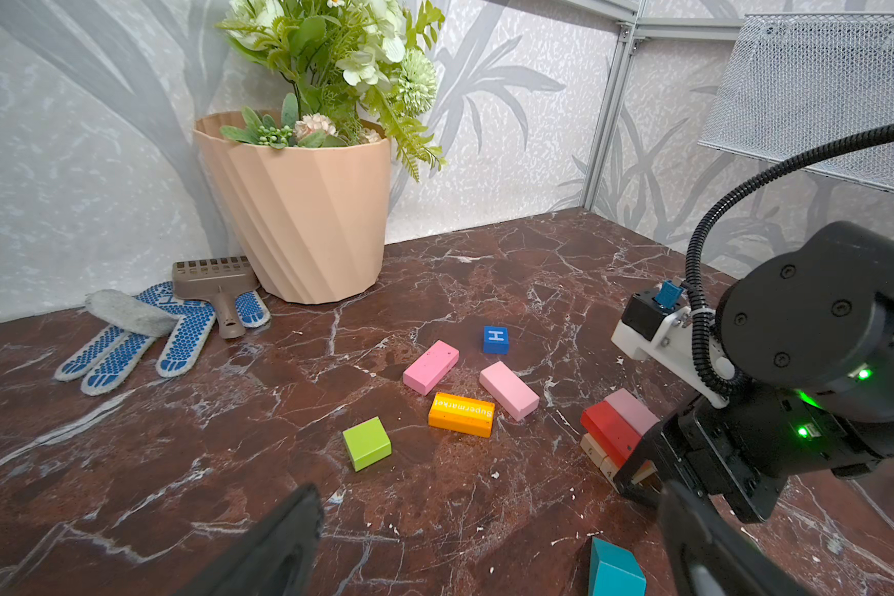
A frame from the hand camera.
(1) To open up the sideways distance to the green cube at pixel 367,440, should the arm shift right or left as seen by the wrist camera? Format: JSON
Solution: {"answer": "right"}
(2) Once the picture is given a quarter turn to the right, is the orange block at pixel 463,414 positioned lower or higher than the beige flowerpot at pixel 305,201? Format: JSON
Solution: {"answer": "lower"}
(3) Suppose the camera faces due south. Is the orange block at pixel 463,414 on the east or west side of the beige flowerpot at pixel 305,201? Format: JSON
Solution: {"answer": "west"}
